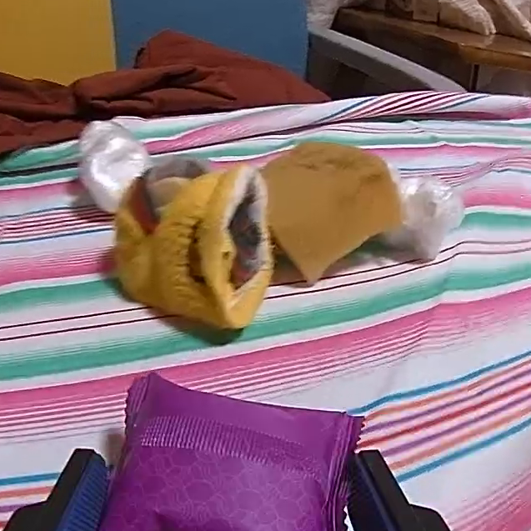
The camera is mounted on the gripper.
(1) Measure the width of the yellow knitted pouch from the image.
A. 6.4 centimetres
B. 9.4 centimetres
C. 19.9 centimetres
D. 13.6 centimetres
Solution: A.
